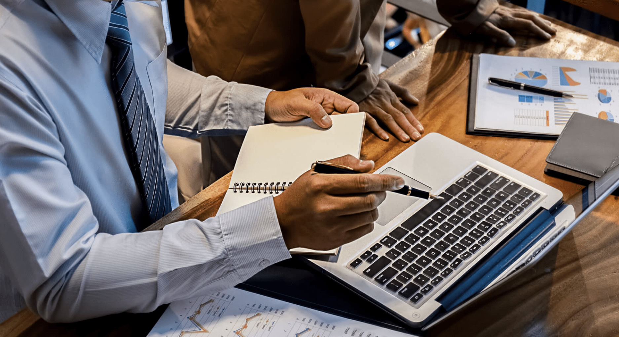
Straight-line distance, the spiral binding wire at pixel (260, 187) to the laptop keyboard at pixel (445, 235) in m? From the spiral binding wire at pixel (260, 187) to the laptop keyboard at pixel (445, 235) it is 0.265 m.
Along the viewing direction, how far away is the laptop keyboard in m? Measured from the camera, the laptop keyboard is 1.013 m away.
